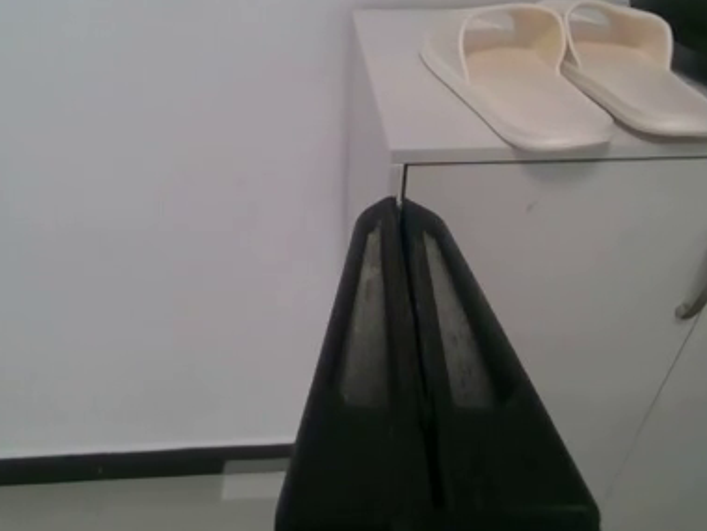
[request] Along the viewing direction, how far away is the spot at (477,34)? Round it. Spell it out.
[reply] forty-seven centimetres
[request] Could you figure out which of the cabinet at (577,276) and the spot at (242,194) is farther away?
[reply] the spot at (242,194)
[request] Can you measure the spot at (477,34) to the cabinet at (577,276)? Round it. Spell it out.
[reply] twenty-one centimetres
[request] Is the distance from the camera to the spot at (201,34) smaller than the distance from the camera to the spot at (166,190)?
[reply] yes
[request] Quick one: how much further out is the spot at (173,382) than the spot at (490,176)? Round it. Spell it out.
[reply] fifty-six centimetres
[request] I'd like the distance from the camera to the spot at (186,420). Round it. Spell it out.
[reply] one hundred three centimetres
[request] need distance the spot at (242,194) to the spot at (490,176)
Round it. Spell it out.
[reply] forty-two centimetres
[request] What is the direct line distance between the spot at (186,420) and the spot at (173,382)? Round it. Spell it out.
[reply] ten centimetres
